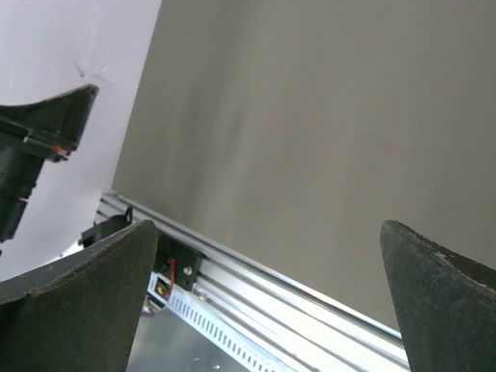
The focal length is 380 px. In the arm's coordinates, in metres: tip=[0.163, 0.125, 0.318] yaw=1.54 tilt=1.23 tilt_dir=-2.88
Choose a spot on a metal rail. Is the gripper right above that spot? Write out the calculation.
Metal rail: pixel (312, 349)
Where the gripper would land: (459, 255)
Error right in the image ≈ -0.188 m
Error up in the image ≈ -0.111 m
Image right, in the arm's axes = (cos(yaw), sin(yaw)) = (cos(1.54), sin(1.54)) = (0.031, 1.000)
Image up, in the arm's axes = (-sin(yaw), cos(yaw)) = (-1.000, 0.031)
Move = error right × image right + error up × image up = -0.188 × (0.031, 1.000) + (-0.111) × (-1.000, 0.031) = (0.105, -0.191) m
Goal = tip + move = (0.163, 0.125) + (0.105, -0.191) = (0.268, -0.066) m
Distance to move = √(0.105² + (-0.191)²) = 0.218 m
Lined up (within 0.02 m)? 0.218 ≥ 0.02, so no
